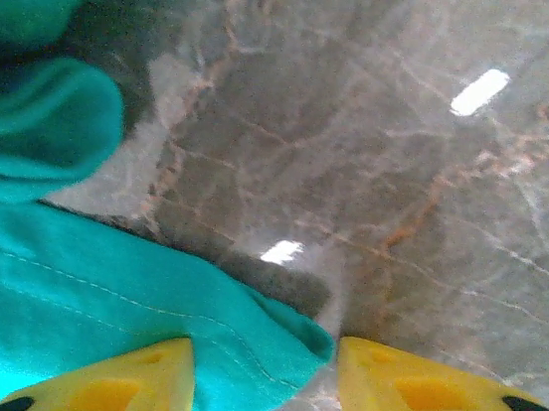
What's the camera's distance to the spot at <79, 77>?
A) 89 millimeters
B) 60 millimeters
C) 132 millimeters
B
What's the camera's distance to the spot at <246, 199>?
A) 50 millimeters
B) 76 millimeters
B
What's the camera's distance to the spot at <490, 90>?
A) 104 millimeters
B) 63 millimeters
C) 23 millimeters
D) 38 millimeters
B
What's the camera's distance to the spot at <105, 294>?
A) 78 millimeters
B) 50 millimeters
A
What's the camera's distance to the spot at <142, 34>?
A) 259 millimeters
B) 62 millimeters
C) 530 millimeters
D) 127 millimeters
B
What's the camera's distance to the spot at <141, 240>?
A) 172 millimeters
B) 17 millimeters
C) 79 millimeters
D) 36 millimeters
C
